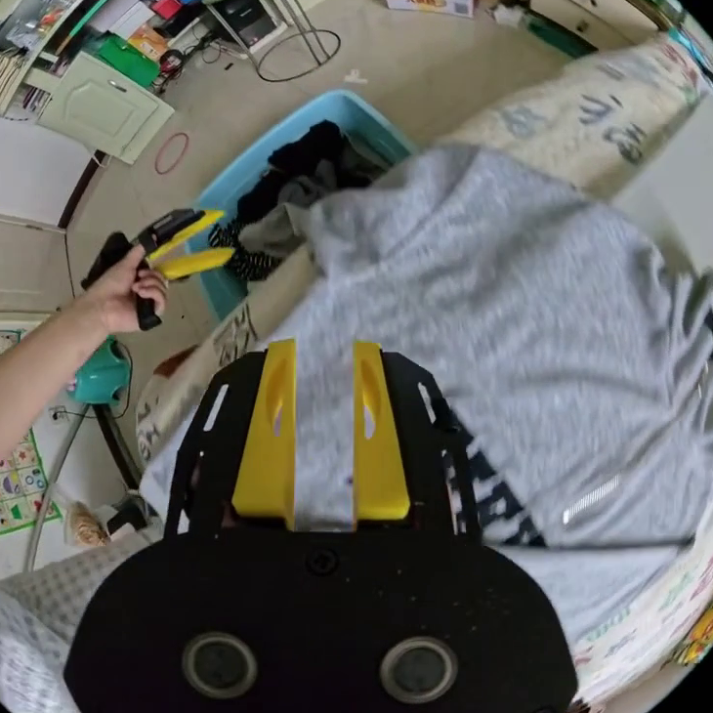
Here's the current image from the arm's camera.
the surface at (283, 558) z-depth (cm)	5
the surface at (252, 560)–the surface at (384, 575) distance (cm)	3
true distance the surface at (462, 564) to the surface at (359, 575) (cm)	2
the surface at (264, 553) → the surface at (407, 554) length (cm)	3
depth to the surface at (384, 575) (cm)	4
